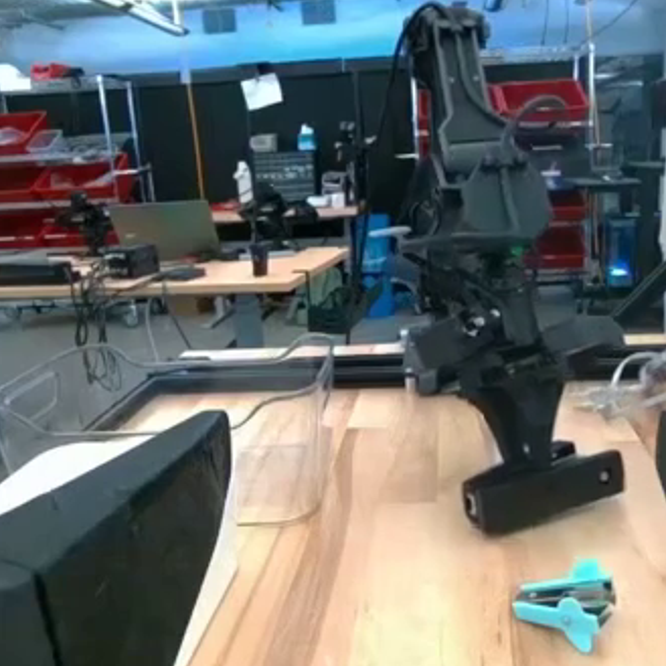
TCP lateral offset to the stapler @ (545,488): 10.1 cm right
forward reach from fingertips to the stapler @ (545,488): 31.3 cm
